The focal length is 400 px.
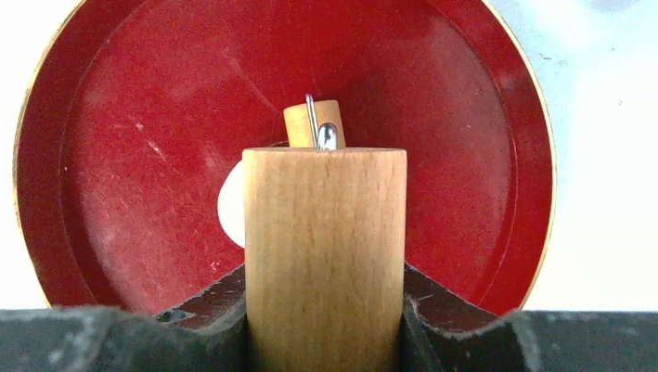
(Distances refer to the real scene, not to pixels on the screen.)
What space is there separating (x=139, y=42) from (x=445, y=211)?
209 millimetres

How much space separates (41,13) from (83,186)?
0.101 metres

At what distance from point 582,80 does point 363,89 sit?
139 mm

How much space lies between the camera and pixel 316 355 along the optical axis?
0.261 feet

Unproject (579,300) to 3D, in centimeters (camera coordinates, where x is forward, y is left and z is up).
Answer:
(27.1, -17.2, -7.8)

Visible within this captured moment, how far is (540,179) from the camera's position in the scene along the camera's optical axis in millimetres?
237

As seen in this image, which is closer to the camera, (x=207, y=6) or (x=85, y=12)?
(x=85, y=12)

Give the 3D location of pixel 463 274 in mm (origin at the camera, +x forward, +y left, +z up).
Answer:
(261, -88, -58)

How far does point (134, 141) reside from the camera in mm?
236

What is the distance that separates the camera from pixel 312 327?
7.9 centimetres

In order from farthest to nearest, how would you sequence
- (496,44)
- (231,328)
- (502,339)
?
(496,44), (231,328), (502,339)

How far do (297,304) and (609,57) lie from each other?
27.0 centimetres

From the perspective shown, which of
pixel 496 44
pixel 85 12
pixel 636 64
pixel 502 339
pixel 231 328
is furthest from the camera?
pixel 636 64

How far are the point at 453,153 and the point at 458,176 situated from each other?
0.60 inches

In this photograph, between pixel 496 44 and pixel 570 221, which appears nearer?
pixel 496 44

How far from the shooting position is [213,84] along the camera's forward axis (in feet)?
0.770

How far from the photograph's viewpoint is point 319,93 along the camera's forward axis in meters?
0.239

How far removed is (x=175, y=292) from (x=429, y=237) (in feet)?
0.541

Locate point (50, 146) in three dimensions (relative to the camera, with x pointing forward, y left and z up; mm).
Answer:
(226, 159, 23)

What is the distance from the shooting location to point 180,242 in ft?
0.806

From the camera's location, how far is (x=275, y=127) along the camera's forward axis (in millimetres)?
240

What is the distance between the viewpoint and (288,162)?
7.8cm

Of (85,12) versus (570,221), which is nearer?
(85,12)
